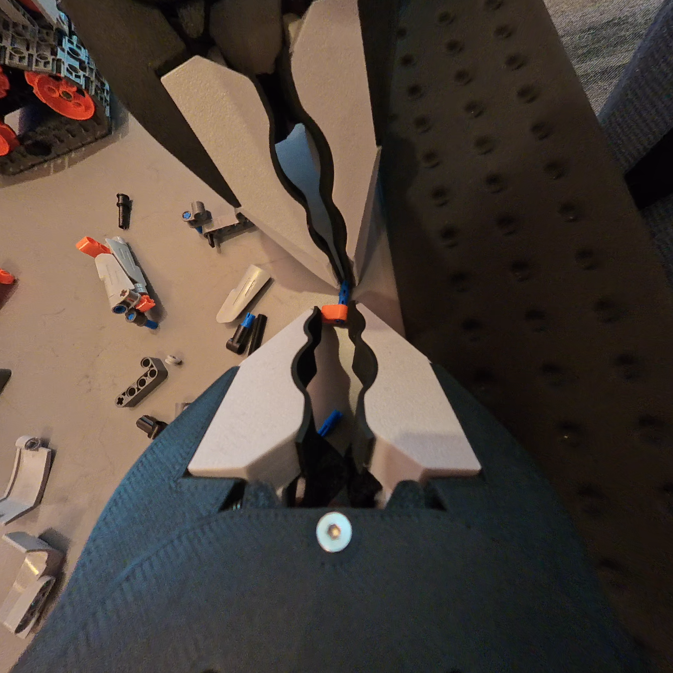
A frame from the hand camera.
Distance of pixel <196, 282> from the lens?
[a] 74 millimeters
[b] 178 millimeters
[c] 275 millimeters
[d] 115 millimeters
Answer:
[b]
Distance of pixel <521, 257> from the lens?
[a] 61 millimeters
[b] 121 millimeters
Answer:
[b]
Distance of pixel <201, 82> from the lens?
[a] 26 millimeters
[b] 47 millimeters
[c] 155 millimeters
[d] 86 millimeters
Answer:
[d]
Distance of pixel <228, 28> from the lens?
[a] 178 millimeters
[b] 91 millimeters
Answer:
[b]
